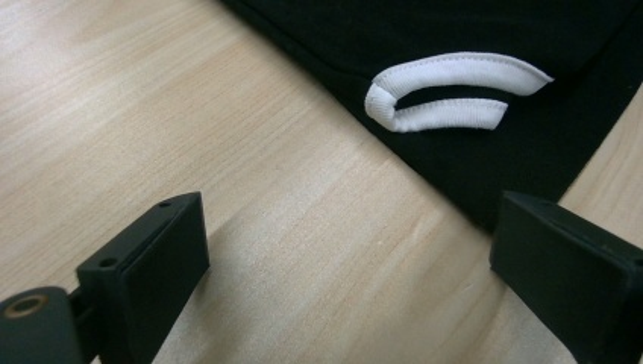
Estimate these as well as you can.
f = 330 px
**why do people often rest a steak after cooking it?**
so it keeps more of its juices

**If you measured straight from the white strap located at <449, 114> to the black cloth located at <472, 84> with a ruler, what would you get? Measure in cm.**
1.1 cm

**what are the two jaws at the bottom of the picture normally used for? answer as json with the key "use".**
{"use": "gripping and picking up objects"}

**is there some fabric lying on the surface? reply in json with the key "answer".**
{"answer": "yes"}

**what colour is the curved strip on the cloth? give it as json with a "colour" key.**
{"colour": "white"}

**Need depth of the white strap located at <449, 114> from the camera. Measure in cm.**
10.4 cm

